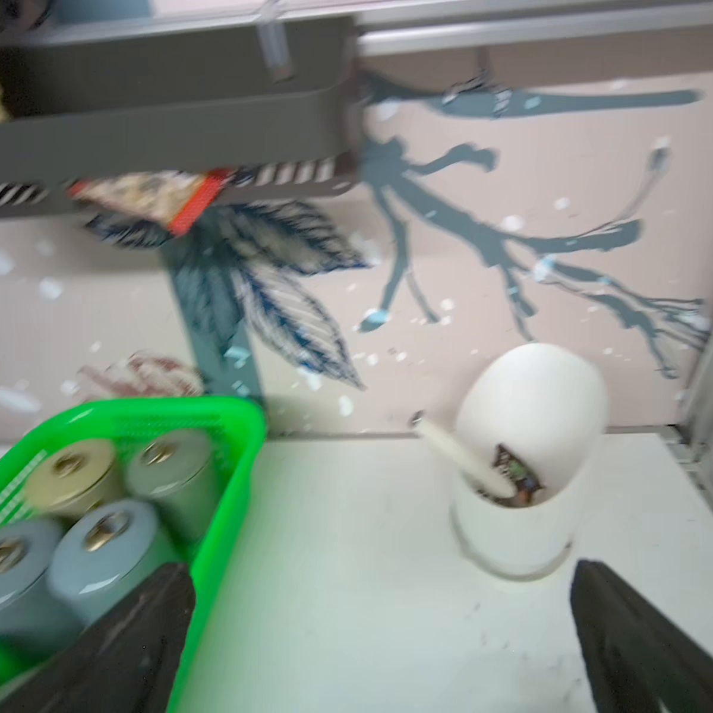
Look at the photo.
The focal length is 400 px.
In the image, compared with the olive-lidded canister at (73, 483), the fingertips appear lower.
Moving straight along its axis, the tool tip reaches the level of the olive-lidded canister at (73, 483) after 8.8 in.
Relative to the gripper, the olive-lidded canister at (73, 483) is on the left.
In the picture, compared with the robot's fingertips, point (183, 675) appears lower.
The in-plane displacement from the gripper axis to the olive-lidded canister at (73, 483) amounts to 11.6 in left and 7.3 in down.
